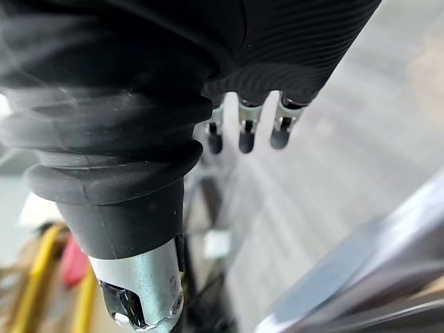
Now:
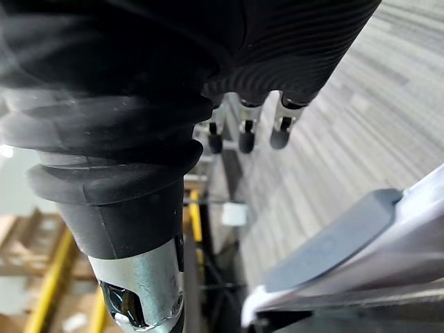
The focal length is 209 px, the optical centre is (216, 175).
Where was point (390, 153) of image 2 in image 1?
[355, 173]
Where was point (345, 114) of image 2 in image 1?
[312, 142]
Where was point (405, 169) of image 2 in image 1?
[370, 187]
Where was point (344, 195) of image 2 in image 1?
[321, 214]
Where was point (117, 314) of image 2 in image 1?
on the gripper
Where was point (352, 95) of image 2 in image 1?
[315, 125]
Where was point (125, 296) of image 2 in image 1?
on the gripper
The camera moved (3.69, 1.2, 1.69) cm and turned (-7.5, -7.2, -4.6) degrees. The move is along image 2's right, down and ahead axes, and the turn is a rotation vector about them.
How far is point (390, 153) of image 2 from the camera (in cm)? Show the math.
Match in image 1: (355, 173)
Lens distortion: small
Without the rotation = (355, 173) rotated by (7.5, 7.2, 4.6) degrees = (399, 157)
Parallax in x = 399 - 390 = 9 px, too small to triangulate
Depth by eye: about 57.7 cm
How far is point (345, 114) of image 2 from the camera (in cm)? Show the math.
Match in image 1: (312, 142)
Lens distortion: small
Without the rotation = (312, 142) rotated by (7.5, 7.2, 4.6) degrees = (353, 120)
Parallax in x = 353 - 345 = 8 px, too small to triangulate
Depth by eye: about 71.3 cm
